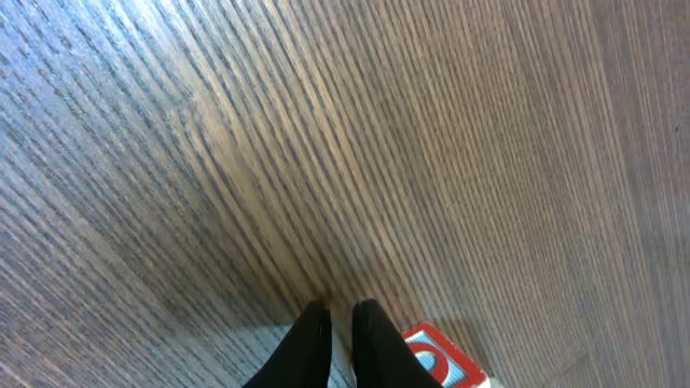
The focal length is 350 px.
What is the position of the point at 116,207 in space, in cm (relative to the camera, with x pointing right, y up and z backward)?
(-5.1, -0.3, -7.8)

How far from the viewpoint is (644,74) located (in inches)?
5.33

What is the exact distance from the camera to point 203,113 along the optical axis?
0.081 m

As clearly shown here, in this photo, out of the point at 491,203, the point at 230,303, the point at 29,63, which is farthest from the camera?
the point at 491,203

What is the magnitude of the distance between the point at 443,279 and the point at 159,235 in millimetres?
86

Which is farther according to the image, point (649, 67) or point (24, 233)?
point (649, 67)

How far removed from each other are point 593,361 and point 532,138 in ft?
0.384

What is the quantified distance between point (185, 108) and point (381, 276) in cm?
7.1

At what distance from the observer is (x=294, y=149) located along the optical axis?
0.296 feet

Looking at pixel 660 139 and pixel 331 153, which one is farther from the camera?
pixel 660 139

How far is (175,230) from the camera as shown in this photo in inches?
3.28

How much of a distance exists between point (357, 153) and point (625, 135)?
0.117 metres

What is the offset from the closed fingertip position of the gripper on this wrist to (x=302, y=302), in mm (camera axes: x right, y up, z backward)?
(-12, 3, -4)

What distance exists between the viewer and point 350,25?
8.9cm

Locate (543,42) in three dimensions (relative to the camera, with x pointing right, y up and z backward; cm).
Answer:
(6.5, 5.0, -11.4)

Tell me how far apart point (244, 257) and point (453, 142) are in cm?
7.0

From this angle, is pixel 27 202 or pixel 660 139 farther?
pixel 660 139

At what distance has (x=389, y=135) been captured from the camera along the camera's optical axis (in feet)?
0.326

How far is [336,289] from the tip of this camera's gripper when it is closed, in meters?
0.010

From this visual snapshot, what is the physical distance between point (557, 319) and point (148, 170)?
0.523 ft

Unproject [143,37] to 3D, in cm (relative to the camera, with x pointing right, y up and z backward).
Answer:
(-4.3, 3.3, -7.4)

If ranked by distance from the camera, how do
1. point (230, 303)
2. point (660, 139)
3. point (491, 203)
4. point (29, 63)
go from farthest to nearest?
1. point (660, 139)
2. point (491, 203)
3. point (230, 303)
4. point (29, 63)

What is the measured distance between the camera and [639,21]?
0.422ft

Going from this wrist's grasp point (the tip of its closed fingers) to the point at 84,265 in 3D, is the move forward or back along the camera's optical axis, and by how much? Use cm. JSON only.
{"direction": "back", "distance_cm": 1.7}

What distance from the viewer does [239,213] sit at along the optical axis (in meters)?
0.088

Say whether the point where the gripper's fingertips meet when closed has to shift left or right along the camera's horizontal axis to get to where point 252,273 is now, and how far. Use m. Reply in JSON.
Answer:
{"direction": "left", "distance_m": 0.024}

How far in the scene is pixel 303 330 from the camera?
0.073 metres
